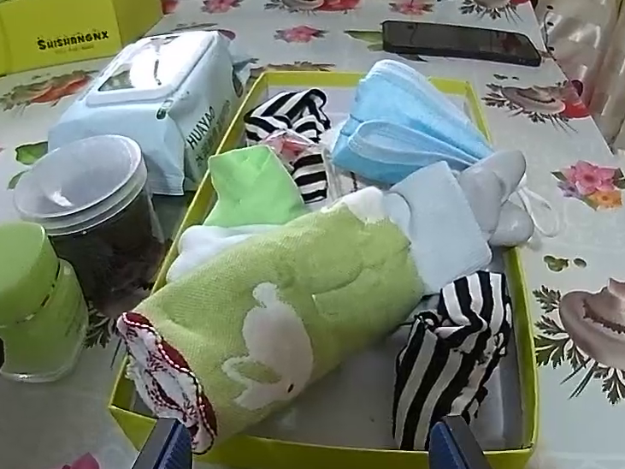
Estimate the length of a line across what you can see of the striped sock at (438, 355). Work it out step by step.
Actual size ≈ 3.5 cm
Edge pixels: (405, 340), (491, 380)
Apparent size = √((491 − 405)² + (380 − 340)²) = 95 px
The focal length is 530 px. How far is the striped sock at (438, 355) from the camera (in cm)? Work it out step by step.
Depth = focal length × actual size ÷ apparent size = 530 × 3.5 ÷ 95 = 19.5 cm
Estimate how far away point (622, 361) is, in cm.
21.7
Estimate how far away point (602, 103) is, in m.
0.554
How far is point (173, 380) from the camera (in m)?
0.156
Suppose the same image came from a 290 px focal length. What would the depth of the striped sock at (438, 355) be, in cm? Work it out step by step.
Depth = focal length × actual size ÷ apparent size = 290 × 3.5 ÷ 95 = 10.7 cm
